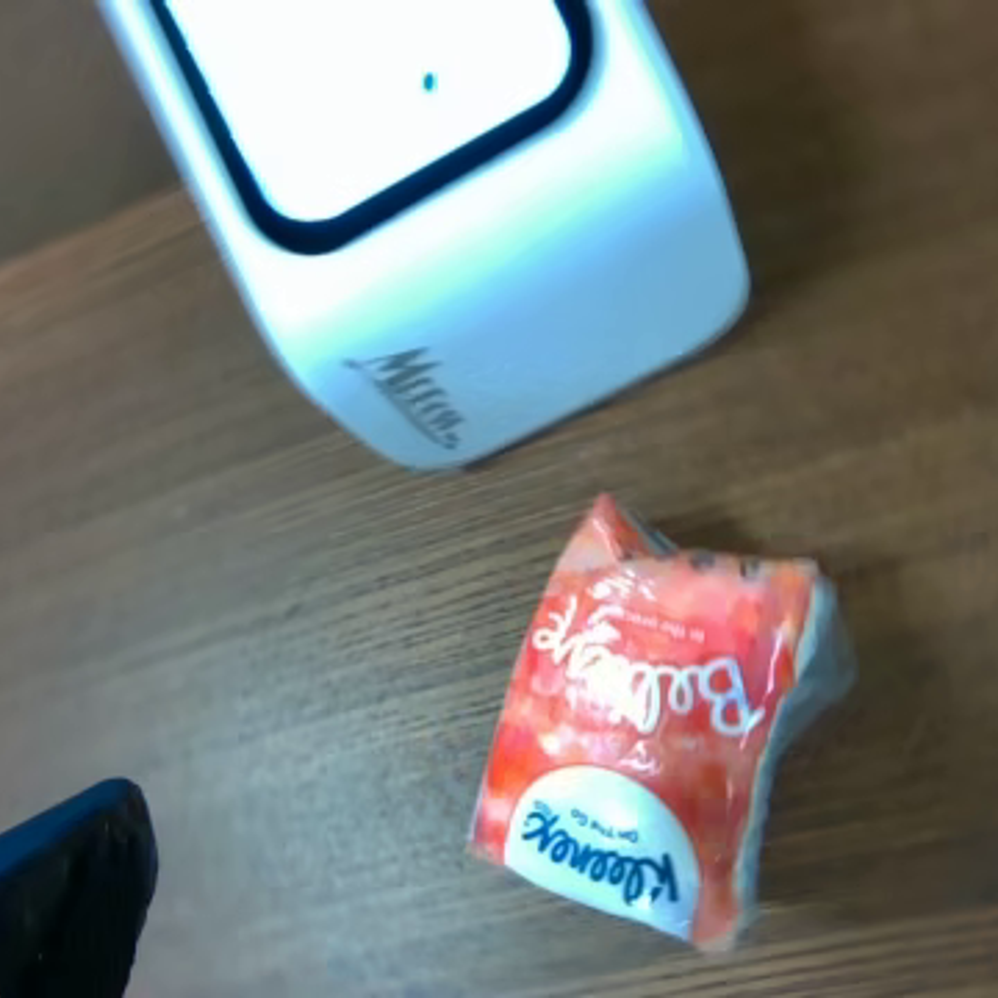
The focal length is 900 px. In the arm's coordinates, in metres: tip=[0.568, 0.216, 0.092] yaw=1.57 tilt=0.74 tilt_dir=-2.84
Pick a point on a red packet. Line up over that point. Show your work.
Red packet: at (683, 663)
Where the gripper would land: (677, 796)
Offset right in the image ≈ 0.001 m
Offset up in the image ≈ 0.022 m
Image right, in the arm's axes = (cos(yaw), sin(yaw)) = (cos(1.57), sin(1.57)) = (0.001, 1.000)
Image up, in the arm's axes = (-sin(yaw), cos(yaw)) = (-1.000, 0.001)
Move = offset right * image right + offset up * image up = 0.001 * (0.001, 1.000) + 0.022 * (-1.000, 0.001) = (-0.022, 0.001) m
Goal = tip + move = (0.568, 0.216) + (-0.022, 0.001) = (0.546, 0.217) m
Length of the move = sqrt((-0.022)^2 + 0.001^2) = 0.022 m
Lined up to begin with (within 0.02 m)? 0.022 >= 0.02, so no
